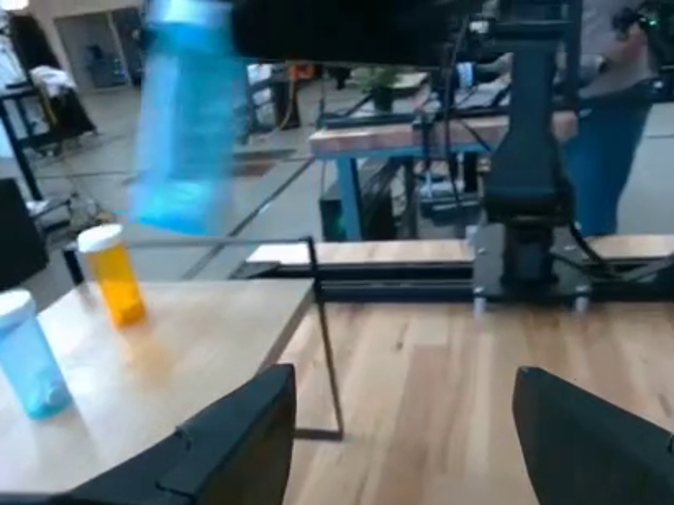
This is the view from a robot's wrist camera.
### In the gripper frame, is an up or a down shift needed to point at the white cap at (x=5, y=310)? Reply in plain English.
In the gripper's frame, pointing straight at the white cap at (x=5, y=310) requires the gripper to move down.

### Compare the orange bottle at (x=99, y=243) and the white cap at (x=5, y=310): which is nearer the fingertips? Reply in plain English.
Closer one's the white cap.

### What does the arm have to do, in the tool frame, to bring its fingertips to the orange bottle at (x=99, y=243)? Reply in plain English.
Shift 17.7 cm left, 2.4 cm down and 22.1 cm forward.

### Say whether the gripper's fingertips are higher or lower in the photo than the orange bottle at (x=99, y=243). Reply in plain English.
The gripper's fingertips are lower in the photo.

